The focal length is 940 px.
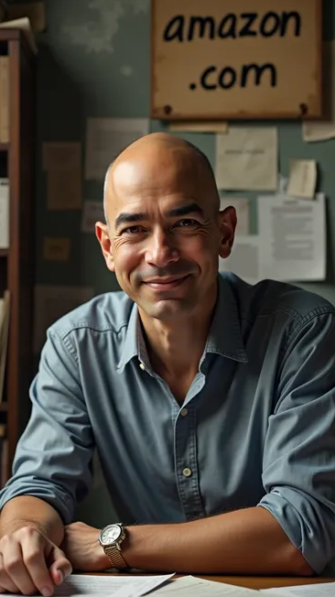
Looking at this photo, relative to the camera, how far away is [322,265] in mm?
3060

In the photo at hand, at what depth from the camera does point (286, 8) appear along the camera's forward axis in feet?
10.1

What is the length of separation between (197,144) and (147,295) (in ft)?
5.00

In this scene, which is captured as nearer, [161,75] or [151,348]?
[151,348]

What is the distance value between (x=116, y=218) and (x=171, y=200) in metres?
0.11

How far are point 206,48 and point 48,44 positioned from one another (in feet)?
1.76

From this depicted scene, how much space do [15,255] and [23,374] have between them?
0.39 metres

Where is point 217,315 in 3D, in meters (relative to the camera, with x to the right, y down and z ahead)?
(0.09, 0.03, 1.76)

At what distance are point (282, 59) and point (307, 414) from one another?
180 centimetres

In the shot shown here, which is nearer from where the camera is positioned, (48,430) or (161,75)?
(48,430)

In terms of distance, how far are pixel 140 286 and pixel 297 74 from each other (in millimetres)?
1611

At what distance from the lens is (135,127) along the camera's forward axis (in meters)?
3.13

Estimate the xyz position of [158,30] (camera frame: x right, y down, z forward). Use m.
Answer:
(-0.03, -0.89, 3.12)

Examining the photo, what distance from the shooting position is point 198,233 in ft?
5.54

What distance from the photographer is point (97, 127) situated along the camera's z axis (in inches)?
124

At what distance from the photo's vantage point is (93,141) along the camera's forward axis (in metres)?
3.15

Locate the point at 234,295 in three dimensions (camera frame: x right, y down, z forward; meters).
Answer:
(0.13, -0.01, 1.84)

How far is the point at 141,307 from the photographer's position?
68.1 inches

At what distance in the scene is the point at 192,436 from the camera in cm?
172

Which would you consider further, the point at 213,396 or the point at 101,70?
the point at 101,70

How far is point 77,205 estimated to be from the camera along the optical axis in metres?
3.15
